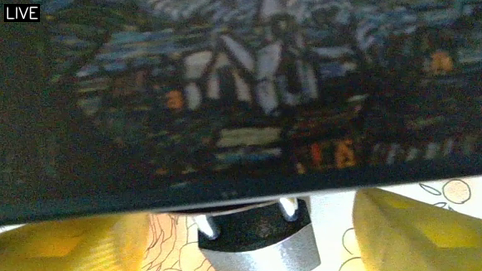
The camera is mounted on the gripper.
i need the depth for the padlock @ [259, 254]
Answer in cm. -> 8
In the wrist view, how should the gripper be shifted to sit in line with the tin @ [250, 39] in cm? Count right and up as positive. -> [0, 6]
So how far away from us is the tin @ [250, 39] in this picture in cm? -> 5
